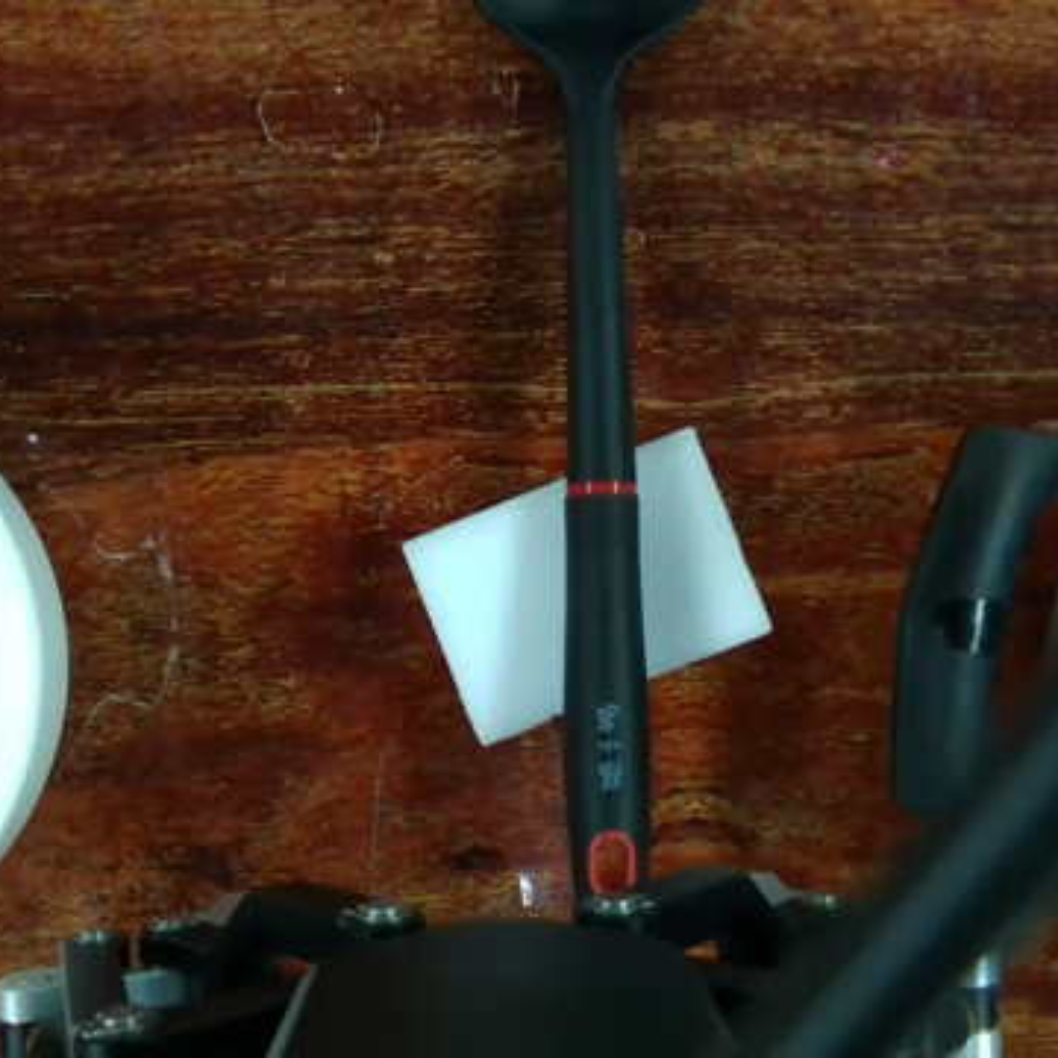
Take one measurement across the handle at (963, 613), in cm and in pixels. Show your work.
Physical size ≈ 10.2 cm
Endpoints: (908, 809), (1015, 430)
Apparent size = sqrt((1015 - 908)^2 + (809 - 430)^2) = 394 px
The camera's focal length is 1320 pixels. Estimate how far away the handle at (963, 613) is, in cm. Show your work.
Depth = focal length * physical size / apparent size = 1320 * 10.2 / 394 = 34.2 cm
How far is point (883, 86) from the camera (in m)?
0.446
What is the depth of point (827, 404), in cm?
44.9
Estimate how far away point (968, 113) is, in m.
0.447
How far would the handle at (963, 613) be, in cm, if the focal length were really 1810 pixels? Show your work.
Depth = focal length * physical size / apparent size = 1810 * 10.2 / 394 = 46.9 cm
